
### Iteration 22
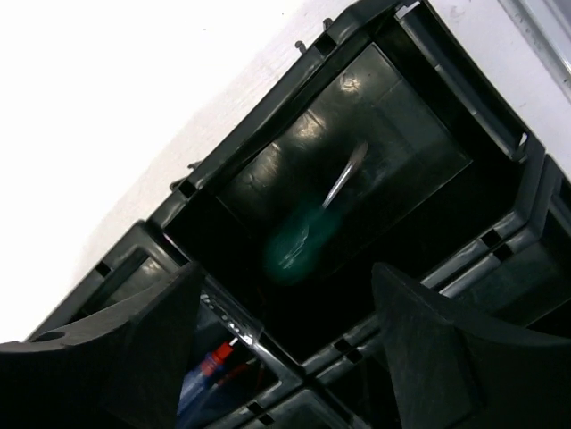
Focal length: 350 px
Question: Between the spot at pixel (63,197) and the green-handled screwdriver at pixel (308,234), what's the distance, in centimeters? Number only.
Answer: 18.6

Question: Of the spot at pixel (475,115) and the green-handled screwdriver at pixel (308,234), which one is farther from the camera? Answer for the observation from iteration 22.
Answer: green-handled screwdriver at pixel (308,234)


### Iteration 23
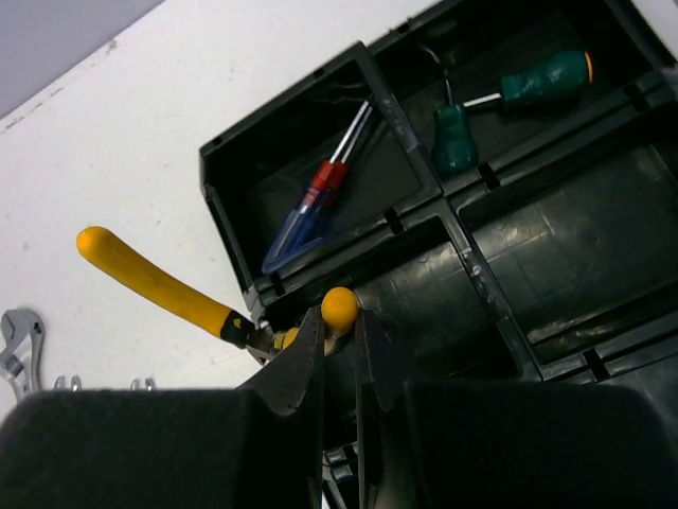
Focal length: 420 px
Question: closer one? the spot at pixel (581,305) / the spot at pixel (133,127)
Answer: spot at pixel (581,305)

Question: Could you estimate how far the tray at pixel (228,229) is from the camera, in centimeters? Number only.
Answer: 33.7


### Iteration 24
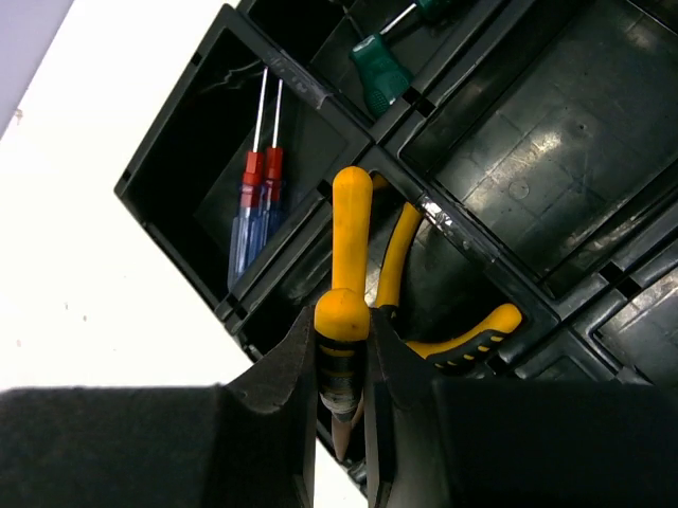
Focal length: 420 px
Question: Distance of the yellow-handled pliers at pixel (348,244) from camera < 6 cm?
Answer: No.

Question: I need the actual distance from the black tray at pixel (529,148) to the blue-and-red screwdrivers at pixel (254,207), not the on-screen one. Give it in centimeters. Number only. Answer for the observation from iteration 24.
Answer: 18.1

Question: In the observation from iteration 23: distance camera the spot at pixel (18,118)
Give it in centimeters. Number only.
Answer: 47.7

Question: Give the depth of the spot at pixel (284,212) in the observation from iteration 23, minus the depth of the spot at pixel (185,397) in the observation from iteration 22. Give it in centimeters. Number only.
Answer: 12.3

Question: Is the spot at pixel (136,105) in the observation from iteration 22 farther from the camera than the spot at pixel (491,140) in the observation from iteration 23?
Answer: No.

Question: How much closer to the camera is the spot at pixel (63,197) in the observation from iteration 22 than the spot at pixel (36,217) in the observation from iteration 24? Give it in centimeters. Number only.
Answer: 15.9

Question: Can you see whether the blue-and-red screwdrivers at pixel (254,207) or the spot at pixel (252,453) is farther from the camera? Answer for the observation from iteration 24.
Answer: blue-and-red screwdrivers at pixel (254,207)

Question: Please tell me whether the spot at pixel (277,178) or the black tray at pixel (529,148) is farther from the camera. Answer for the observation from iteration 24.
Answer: spot at pixel (277,178)

